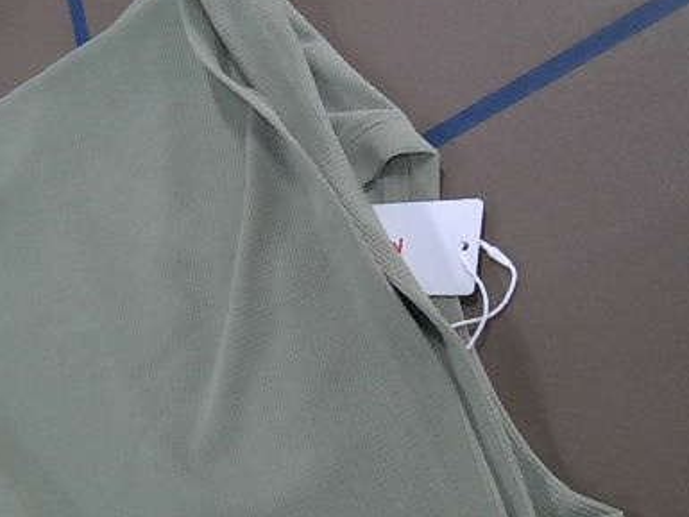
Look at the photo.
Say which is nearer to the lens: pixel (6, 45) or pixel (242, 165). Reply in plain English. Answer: The nearer one is pixel (242, 165).
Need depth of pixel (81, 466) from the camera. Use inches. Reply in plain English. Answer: That's 15.1 inches.
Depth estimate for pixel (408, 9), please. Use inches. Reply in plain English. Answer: About 15.1 inches.
